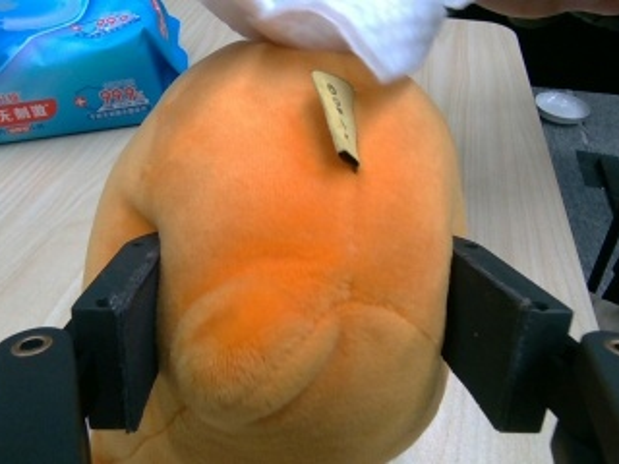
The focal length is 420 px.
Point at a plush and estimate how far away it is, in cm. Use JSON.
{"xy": [308, 238], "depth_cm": 7.5}
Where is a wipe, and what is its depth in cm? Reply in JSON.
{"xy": [385, 29], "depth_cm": 9.0}
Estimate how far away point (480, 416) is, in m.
0.152
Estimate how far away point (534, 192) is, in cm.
23.2
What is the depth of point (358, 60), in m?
0.081
